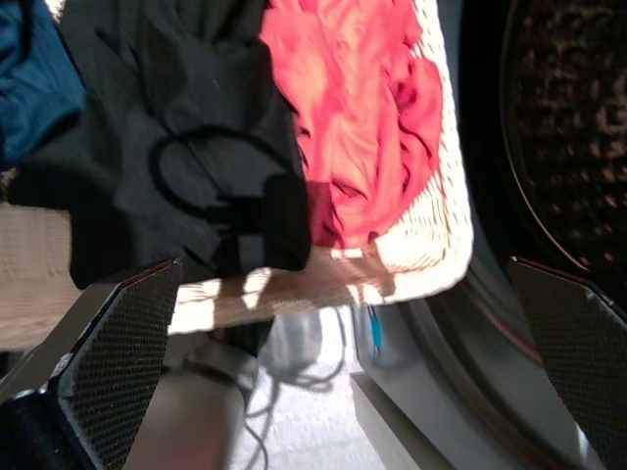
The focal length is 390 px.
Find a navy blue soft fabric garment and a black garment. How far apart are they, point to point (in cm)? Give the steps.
Navy blue soft fabric garment: at (42, 93), depth ~ 25.3 cm
Black garment: at (179, 164), depth ~ 24.2 cm
Offset across the image ~ 10.8 cm
Depth offset = 25.3 - 24.2 = 1.1 cm
Distance = sqrt(offset across the image**2 + depth offset**2) = sqrt(10.8**2 + 1.1**2) = 10.9 cm
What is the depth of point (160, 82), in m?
0.241
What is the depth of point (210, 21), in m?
0.248
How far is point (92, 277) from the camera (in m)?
0.234
